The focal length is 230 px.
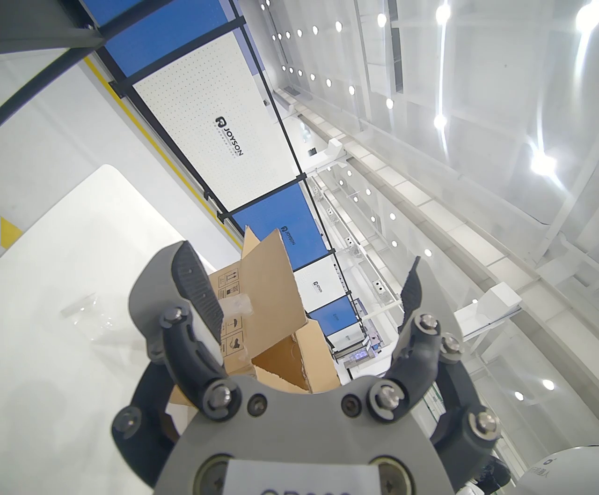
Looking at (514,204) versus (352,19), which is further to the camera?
(352,19)

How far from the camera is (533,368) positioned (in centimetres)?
442.6

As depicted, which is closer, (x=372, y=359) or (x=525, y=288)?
(x=525, y=288)

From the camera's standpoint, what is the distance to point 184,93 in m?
1.93

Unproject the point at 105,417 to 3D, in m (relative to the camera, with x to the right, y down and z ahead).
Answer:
(-0.252, 0.214, 0.258)

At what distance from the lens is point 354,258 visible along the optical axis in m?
7.48

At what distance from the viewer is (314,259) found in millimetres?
3704

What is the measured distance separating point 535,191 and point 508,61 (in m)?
2.29

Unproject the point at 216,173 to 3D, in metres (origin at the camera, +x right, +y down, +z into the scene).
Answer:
(-0.971, -0.815, 2.433)

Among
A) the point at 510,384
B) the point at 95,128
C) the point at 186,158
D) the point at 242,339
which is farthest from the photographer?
the point at 510,384

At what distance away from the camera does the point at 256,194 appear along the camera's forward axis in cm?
270.2

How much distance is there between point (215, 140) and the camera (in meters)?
2.22

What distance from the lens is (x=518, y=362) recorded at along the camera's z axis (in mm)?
4775

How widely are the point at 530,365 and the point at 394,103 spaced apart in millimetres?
7000

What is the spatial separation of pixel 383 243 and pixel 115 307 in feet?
26.83

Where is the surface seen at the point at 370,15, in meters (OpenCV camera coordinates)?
(1.487, -5.264, 4.694)

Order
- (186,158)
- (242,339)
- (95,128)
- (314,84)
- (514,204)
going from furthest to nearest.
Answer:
(314,84) > (514,204) > (186,158) > (95,128) > (242,339)

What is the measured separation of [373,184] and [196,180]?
6.21 m

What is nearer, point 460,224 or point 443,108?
point 443,108

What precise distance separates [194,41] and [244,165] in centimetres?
109.4

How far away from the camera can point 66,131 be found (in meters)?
1.11

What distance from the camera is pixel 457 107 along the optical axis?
14.309ft

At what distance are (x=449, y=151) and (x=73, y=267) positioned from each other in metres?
6.42
